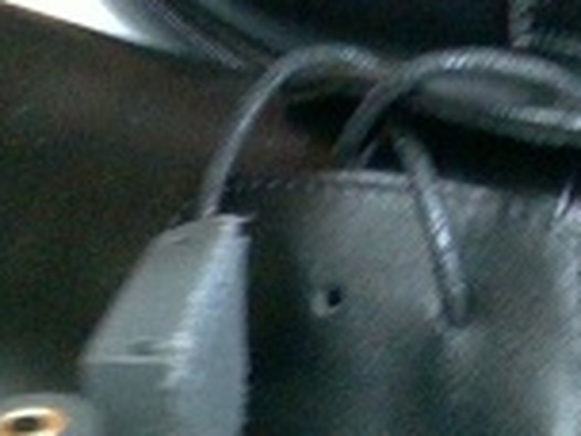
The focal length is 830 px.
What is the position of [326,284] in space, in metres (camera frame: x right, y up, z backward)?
(0.005, -0.008, -0.100)

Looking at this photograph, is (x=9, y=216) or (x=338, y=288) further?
(x=9, y=216)

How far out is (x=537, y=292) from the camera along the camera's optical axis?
0.090 m

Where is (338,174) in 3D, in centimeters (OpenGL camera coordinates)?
(0.6, 0.5, -10.3)

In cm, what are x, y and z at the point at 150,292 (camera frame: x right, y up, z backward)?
(-1.4, -0.7, -8.3)

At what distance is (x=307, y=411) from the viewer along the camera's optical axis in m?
0.097

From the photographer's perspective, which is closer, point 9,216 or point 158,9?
point 9,216

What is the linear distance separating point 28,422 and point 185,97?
0.089 metres

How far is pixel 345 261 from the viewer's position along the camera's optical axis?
100 mm

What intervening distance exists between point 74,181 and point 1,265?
1.8 centimetres

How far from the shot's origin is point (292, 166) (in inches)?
4.62

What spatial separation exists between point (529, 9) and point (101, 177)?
0.099m

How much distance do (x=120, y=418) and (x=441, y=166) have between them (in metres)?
0.057

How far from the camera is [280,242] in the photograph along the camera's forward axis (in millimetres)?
104

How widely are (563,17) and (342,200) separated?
9.8cm

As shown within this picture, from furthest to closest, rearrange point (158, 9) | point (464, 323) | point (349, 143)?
point (158, 9)
point (349, 143)
point (464, 323)

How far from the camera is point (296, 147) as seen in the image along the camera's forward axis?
12.2 cm

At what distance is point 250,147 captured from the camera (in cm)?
12.4

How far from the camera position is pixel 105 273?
4.92 inches

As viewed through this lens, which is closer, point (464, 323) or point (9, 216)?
point (464, 323)

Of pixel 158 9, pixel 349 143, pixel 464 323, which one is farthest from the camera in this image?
pixel 158 9

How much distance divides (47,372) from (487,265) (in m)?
0.066

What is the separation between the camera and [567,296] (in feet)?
0.292
